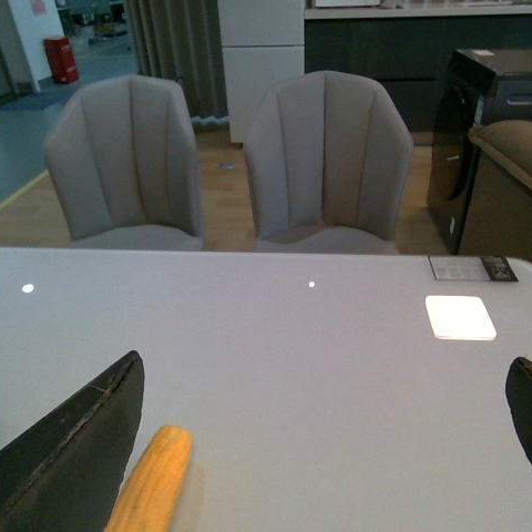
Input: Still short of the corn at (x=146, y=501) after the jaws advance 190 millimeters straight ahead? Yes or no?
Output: no
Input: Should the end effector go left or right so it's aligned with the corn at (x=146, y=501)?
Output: That's left.
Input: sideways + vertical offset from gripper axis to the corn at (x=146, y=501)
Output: The gripper should go 127 millimeters to the left and 281 millimeters down.
